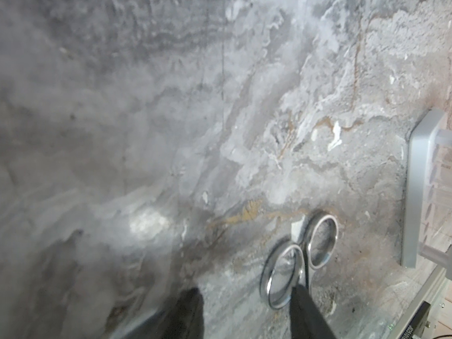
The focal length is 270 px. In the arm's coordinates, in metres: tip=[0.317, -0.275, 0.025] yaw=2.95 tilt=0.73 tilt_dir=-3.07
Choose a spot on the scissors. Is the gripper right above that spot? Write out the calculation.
Scissors: at (307, 261)
Where the gripper would land: (221, 282)
Offset right in the picture ≈ 0.057 m
Offset up in the picture ≈ -0.021 m (measured in the arm's xy plane; from this camera angle, the point appears above the landing spot)
Picture right, in the arm's axes = (cos(yaw), sin(yaw)) = (cos(2.95), sin(2.95)) = (-0.982, 0.190)
Picture up, in the arm's axes = (-sin(yaw), cos(yaw)) = (-0.190, -0.982)
Move = offset right * picture right + offset up * picture up = 0.057 * (-0.982, 0.190) + (-0.021) * (-0.190, -0.982) = (-0.052, 0.031) m
New position = tip + move = (0.317, -0.275) + (-0.052, 0.031) = (0.265, -0.244) m
Distance to move = sqrt((-0.052)^2 + 0.031^2) = 0.061 m
Lined up (within 0.02 m)? 0.061 >= 0.02, so no
